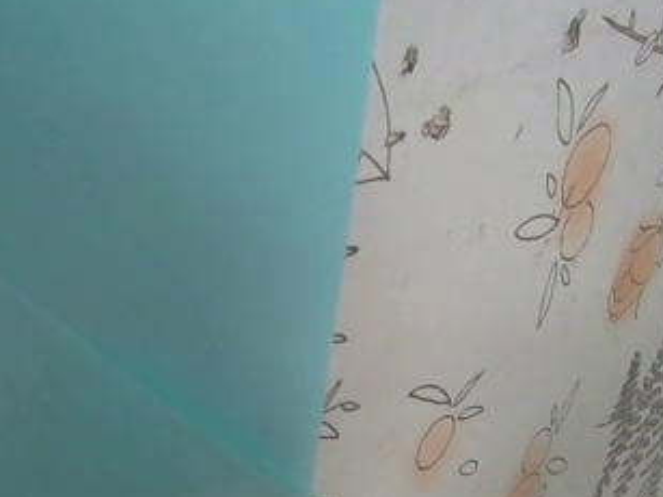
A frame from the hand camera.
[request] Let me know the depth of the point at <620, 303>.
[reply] about 15.0 centimetres
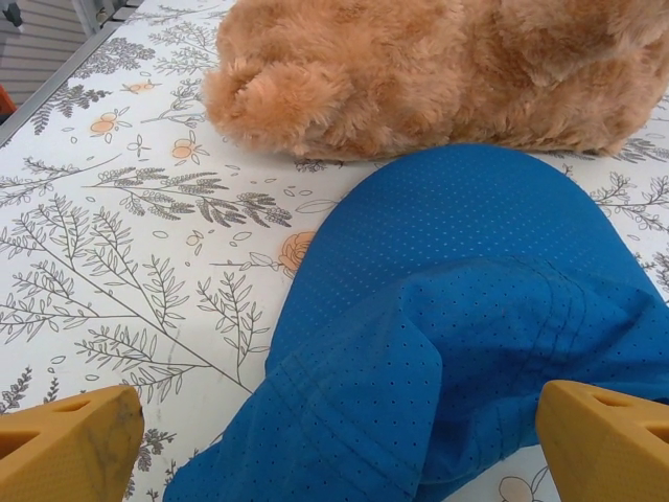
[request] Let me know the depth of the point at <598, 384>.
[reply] about 10.8 centimetres
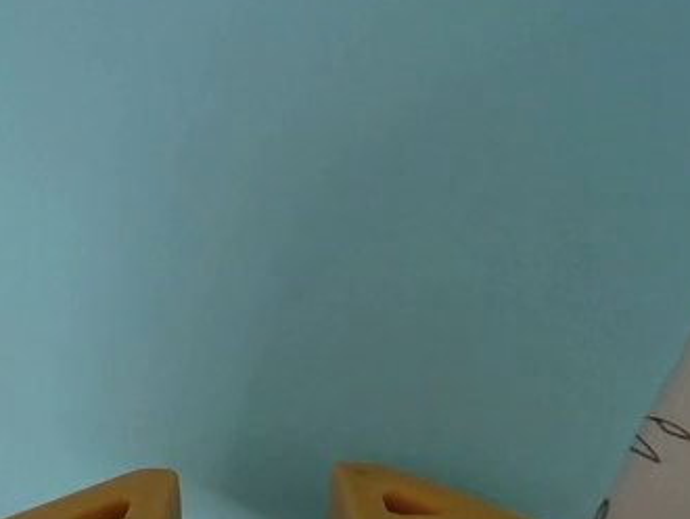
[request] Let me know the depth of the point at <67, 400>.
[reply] about 11.3 centimetres
